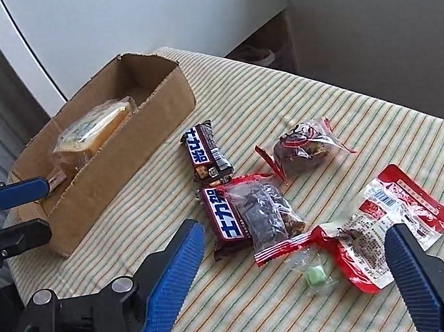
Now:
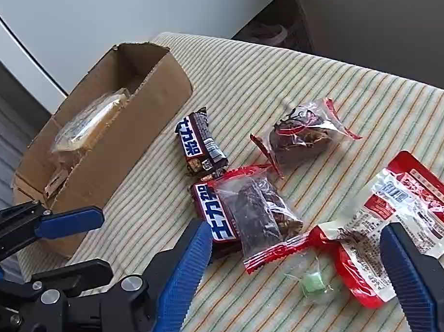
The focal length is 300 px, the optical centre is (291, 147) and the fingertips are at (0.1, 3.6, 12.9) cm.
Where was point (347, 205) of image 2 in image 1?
[343, 209]
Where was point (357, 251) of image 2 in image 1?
[354, 247]
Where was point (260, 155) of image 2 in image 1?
[263, 165]
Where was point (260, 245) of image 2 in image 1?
[268, 241]
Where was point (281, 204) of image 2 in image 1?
[287, 206]
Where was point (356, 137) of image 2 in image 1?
[350, 151]
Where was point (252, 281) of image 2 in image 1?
[259, 275]
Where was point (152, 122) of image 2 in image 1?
[157, 130]
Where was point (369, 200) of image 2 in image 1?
[363, 205]
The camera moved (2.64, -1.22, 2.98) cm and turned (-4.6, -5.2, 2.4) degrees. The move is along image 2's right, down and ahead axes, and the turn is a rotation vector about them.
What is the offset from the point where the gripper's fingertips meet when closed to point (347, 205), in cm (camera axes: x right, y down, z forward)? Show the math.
In image 1: (343, 209)
Lens distortion: small
With the camera's turn undone = (343, 209) rotated by (4.6, 5.2, -2.4) degrees = (373, 182)
Disparity in x = 373 - 347 = 26 px
Pixels from centre = 373 - 291 = 82 px
Depth = (focal length * move right - pixels from centre * move ahead) / disparity = (300 * 2.64 - 82 * 2.98) / 26 = (792 - 244.36) / 26 = 547.64 / 26 = 21.1 cm
Right of the camera = (x - centre x) * depth / focal length = (347 - 291) * 21.1 / 300 = 3.9 cm
Down from the camera = (y - centre y) * depth / focal length = (205 - 147) * 21.1 / 300 = 4.1 cm
Offset = (right, down, depth) - fingertips = (3.9, 4.1, 21.1) - (0.1, 3.6, 12.9) = (3.8, 0.5, 8.2) cm
Between the fingers? no
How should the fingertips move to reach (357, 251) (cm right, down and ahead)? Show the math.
In image 1: (354, 247)
Lens distortion: small
With the camera's turn undone = (354, 247) rotated by (4.6, 5.2, -2.4) degrees = (385, 220)
Disparity in y = 220 - 251 = -31 px
Pixels from centre = 220 - 147 = 73 px
Depth = (focal length * move down - pixels from centre * move ahead) / disparity = (300 * (-1.22) - 73 * 2.98) / (-31) = (-366 - 217.54) / (-31) = -583.54 / (-31) = 18.8 cm
Right of the camera: about 4.4 cm
Down from the camera: about 6.9 cm
Offset = (right, down, depth) - fingertips = (4.4, 6.9, 18.8) - (0.1, 3.6, 12.9) = (4.3, 3.3, 5.9) cm
Between the fingers? no
